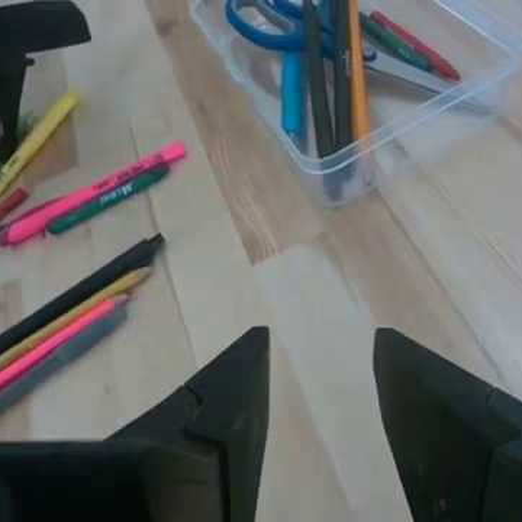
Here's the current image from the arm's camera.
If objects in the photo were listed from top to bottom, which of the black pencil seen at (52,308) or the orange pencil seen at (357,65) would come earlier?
the orange pencil

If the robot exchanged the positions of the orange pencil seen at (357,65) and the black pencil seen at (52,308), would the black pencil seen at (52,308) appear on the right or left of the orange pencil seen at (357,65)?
right

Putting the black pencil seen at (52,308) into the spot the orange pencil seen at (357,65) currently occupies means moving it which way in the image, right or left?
right

